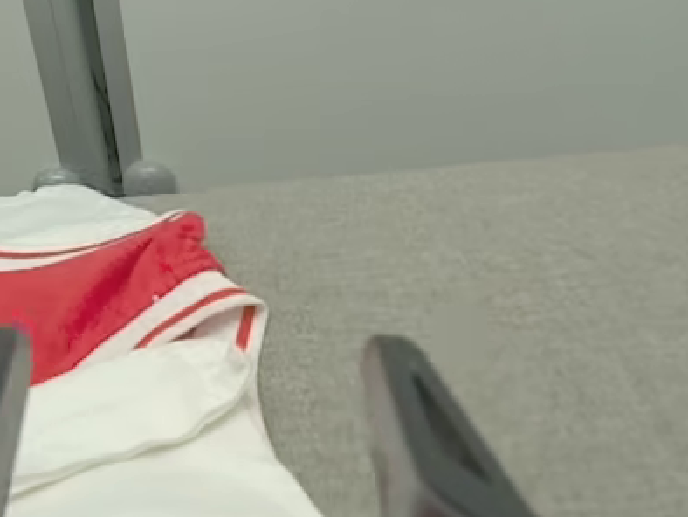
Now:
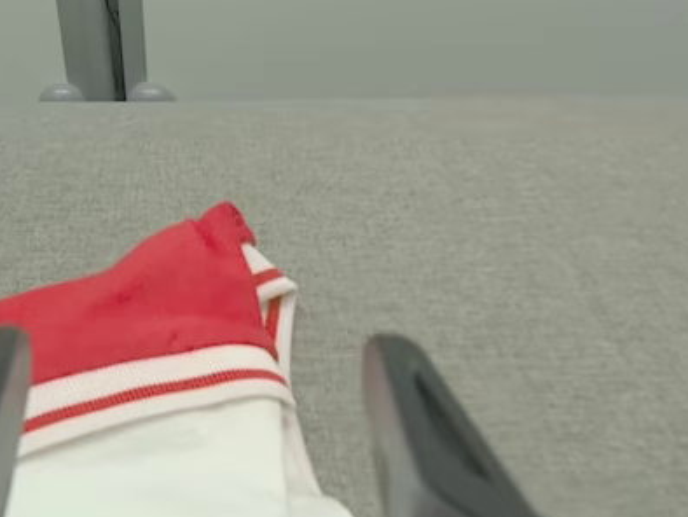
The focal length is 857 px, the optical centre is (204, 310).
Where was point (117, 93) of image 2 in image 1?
[113, 174]
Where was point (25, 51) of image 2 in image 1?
[14, 139]
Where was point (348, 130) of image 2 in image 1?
[353, 219]
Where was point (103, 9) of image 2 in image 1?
[91, 91]
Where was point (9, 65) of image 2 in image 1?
out of view
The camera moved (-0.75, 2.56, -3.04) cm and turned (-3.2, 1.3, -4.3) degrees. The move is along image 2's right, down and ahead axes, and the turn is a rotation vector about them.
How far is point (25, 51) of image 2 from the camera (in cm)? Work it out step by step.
In image 1: (14, 139)
Lens distortion: small
With the camera's turn undone = (14, 139) rotated by (3.2, -1.3, 4.3) degrees = (6, 73)
Parallax in y = 73 − 51 = 22 px
Pixels from centre = 73 − 310 = -237 px
Depth = (focal length × move down − pixels from centre × move ahead) / parallax = (857 × 2.56 − (-237) × (-3.04)) / 22 = (2193.92 − 720.48) / 22 = 1473.44 / 22 = 67.0 cm
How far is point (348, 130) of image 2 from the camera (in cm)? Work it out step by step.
In image 1: (353, 219)
Lens distortion: small
With the camera's turn undone = (353, 219) rotated by (3.2, -1.3, 4.3) degrees = (342, 182)
Parallax in y = 182 − 130 = 52 px
Pixels from centre = 182 − 310 = -128 px
Depth = (focal length × move down − pixels from centre × move ahead) / parallax = (857 × 2.56 − (-128) × (-3.04)) / 52 = (2193.92 − 389.12) / 52 = 1804.8 / 52 = 34.7 cm
